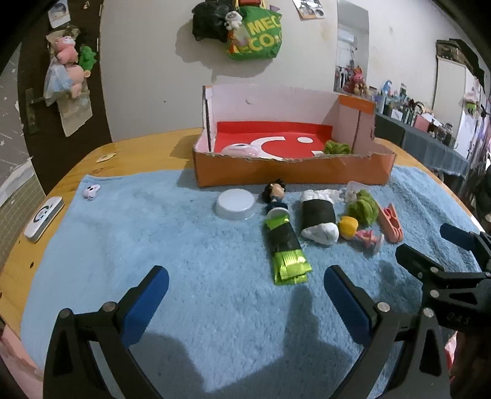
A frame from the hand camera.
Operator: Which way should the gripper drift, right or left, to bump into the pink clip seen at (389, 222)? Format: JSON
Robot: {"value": "right"}
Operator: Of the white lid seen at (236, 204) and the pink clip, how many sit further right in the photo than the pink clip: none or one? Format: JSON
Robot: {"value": "none"}
